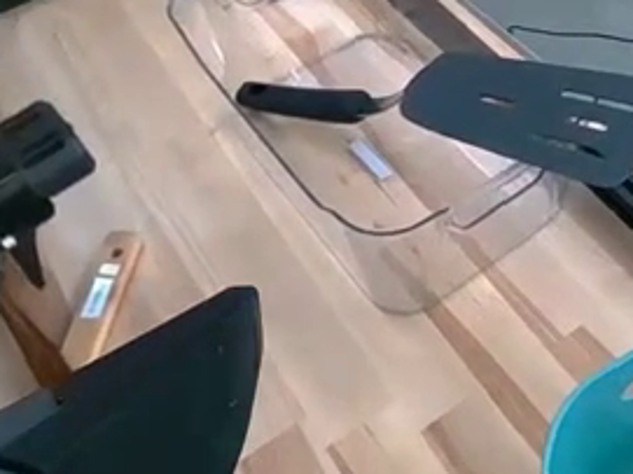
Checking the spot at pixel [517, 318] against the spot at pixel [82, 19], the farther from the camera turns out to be the spot at pixel [82, 19].
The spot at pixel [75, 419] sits three inches from the camera.
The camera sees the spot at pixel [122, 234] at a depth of twenty-one inches.
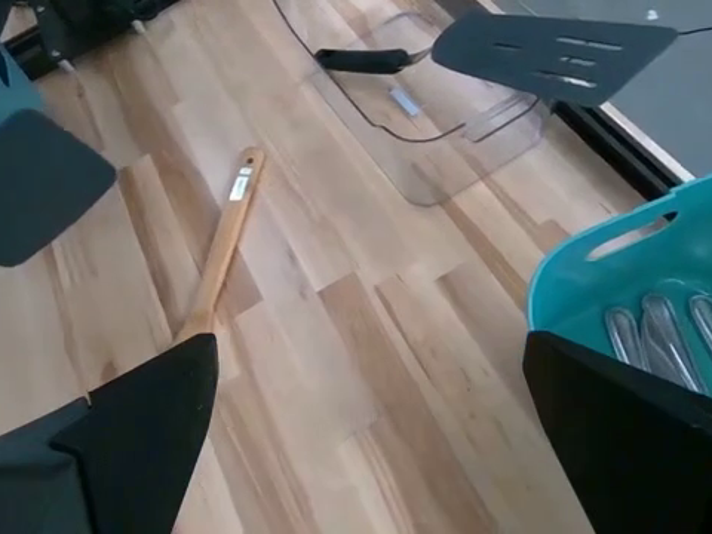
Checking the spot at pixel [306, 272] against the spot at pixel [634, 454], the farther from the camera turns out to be the spot at pixel [306, 272].
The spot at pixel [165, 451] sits three inches from the camera.
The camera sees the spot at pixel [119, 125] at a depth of twenty-two inches.
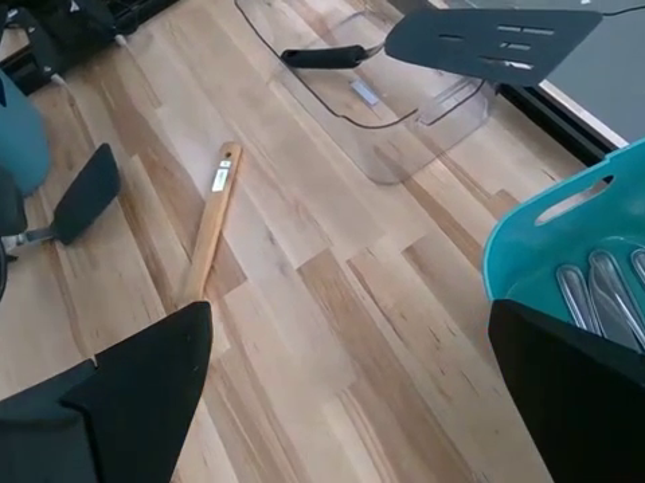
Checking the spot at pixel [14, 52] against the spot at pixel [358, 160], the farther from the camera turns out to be the spot at pixel [14, 52].
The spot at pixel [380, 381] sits fourteen inches from the camera.
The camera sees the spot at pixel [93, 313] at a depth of eighteen inches.
